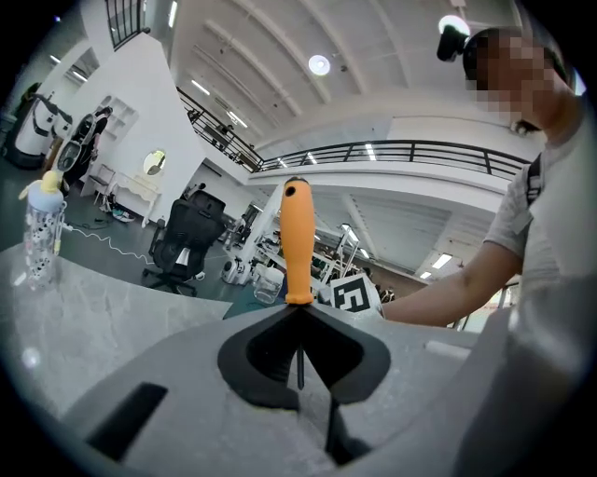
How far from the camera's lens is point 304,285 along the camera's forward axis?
105mm

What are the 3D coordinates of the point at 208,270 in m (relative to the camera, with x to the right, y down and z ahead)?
(-1.723, 0.704, 2.390)

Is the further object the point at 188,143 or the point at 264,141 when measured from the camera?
the point at 264,141

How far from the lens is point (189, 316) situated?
346 millimetres

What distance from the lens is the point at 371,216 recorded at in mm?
3336

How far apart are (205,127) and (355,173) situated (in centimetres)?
555.9

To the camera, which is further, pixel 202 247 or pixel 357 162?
pixel 357 162

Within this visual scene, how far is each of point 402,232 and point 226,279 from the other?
4154 mm

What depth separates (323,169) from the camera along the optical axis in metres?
2.611

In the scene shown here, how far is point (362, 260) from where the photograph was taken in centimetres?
617.7

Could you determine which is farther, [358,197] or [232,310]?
[358,197]

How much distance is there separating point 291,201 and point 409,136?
11.984 ft

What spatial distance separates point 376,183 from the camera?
191.2 centimetres

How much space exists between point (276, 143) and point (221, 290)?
254.95 inches

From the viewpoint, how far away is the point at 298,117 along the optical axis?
5.119 metres

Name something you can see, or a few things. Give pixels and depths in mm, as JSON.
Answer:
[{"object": "screwdriver", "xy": [298, 241], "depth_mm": 107}]

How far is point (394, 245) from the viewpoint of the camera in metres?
4.177

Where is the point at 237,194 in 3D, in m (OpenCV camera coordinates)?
(-2.671, -1.751, 5.768)
